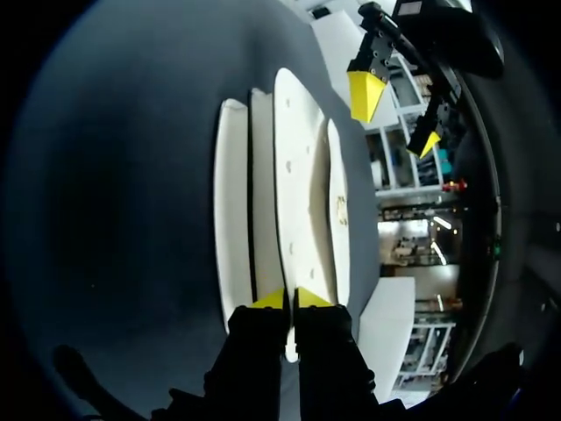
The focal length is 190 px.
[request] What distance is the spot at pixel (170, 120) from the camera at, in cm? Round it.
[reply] ~10 centimeters
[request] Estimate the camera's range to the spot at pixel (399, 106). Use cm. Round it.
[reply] ~205 centimeters
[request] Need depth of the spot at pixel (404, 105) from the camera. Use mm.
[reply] ~2103 millimeters
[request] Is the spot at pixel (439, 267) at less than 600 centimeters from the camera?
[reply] yes
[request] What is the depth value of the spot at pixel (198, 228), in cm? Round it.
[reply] ~11 centimeters
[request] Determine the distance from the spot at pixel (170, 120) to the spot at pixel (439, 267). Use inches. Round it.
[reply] ~178 inches
